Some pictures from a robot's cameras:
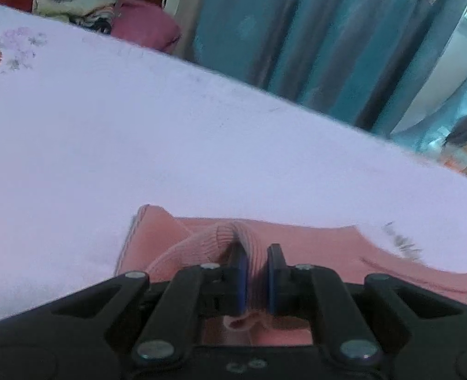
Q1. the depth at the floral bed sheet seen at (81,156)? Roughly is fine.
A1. 11 inches

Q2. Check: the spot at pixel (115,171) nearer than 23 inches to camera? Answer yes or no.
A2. Yes

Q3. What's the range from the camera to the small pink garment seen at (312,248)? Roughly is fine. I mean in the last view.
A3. 11 inches

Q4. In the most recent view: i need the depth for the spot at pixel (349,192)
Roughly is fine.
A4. 13 inches

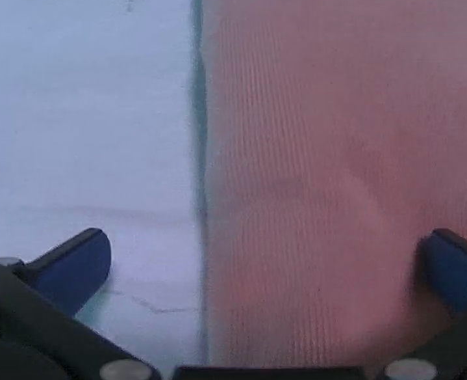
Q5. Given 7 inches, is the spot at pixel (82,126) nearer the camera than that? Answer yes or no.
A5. No

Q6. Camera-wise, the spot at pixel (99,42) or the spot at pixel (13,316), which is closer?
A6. The spot at pixel (13,316)

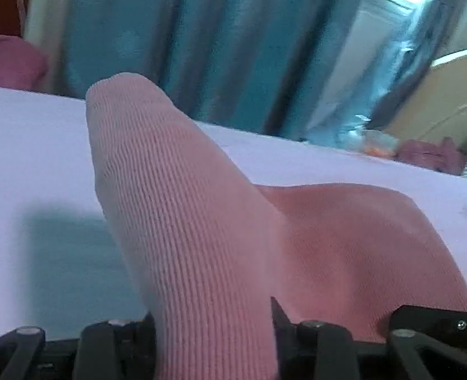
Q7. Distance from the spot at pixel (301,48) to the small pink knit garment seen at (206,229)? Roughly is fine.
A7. 50 inches

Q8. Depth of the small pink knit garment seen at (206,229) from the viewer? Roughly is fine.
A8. 5 inches

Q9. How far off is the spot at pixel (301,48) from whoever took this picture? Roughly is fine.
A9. 50 inches

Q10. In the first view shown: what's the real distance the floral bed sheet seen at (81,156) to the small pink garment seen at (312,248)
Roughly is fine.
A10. 8 inches

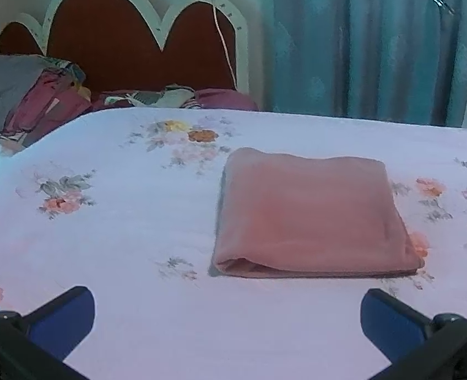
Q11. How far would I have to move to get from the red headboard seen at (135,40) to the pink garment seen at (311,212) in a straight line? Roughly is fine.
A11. 59 inches

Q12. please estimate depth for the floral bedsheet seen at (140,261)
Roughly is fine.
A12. 19 inches

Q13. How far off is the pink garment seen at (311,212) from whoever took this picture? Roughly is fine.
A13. 21 inches

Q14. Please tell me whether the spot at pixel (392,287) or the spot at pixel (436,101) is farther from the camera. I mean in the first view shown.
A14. The spot at pixel (436,101)

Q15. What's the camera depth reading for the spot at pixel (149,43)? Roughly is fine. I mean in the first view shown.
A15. 43 inches

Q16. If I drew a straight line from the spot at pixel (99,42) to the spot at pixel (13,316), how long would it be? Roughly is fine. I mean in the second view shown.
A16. 10 inches

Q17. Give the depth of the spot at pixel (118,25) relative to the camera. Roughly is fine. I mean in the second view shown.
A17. 12 inches

